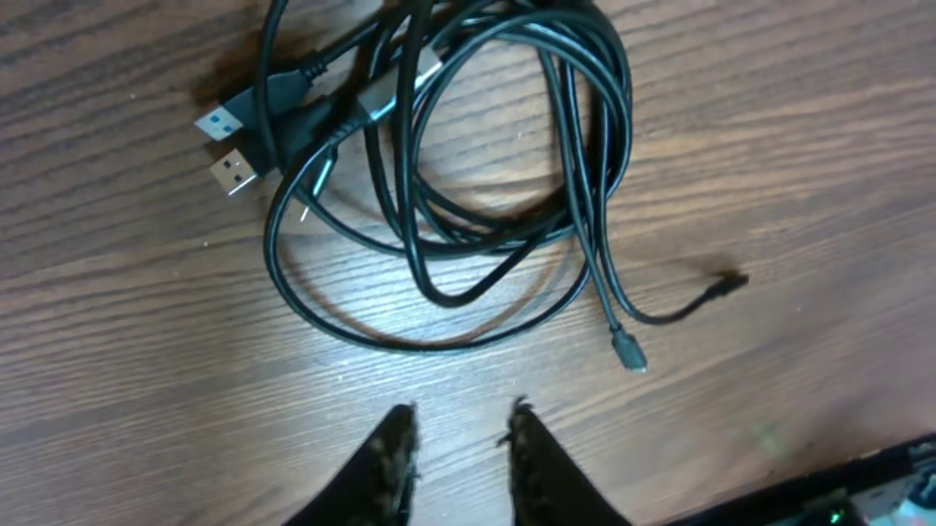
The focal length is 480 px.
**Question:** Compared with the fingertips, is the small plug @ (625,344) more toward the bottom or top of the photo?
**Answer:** top

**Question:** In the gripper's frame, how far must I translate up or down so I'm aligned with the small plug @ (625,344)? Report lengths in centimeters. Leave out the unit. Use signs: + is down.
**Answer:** 8.7

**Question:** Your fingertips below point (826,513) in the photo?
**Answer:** no

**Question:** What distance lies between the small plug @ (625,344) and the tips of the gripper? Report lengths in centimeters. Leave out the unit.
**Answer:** 19.7

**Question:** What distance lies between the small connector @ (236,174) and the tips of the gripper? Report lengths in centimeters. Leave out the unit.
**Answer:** 13.0

